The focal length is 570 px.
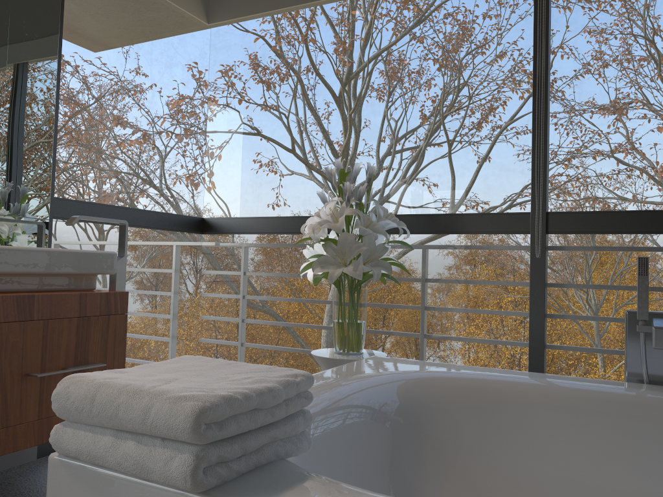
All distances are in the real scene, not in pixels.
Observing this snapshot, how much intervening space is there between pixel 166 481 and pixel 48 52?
2147 mm

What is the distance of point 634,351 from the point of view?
1759mm

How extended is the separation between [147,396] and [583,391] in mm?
1288

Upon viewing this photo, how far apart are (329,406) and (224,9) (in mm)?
2535

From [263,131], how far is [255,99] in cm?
36

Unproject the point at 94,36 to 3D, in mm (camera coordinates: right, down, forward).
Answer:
(-3252, -2835, 7890)

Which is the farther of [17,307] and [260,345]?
[260,345]

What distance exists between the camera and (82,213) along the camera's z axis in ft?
8.33

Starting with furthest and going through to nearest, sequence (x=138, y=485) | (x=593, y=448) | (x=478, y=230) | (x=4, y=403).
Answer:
(x=478, y=230)
(x=4, y=403)
(x=593, y=448)
(x=138, y=485)

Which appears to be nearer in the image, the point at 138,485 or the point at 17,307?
the point at 138,485

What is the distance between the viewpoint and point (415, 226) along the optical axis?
267 cm

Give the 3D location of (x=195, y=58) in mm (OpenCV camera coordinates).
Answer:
(-1390, -1880, 5856)

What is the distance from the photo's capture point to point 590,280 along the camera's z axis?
1204 inches

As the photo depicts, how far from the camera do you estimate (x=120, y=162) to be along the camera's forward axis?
5.15m

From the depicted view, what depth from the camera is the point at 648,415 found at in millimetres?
1527

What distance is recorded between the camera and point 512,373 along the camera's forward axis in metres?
1.80

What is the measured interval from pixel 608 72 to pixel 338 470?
151 inches

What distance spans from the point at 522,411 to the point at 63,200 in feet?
6.53

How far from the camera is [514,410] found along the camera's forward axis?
1668mm

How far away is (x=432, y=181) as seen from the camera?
4.62m

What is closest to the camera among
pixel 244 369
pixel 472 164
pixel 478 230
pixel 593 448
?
pixel 244 369

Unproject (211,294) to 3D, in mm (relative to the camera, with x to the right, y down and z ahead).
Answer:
(-1692, 733, 8089)

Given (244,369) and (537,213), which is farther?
(537,213)
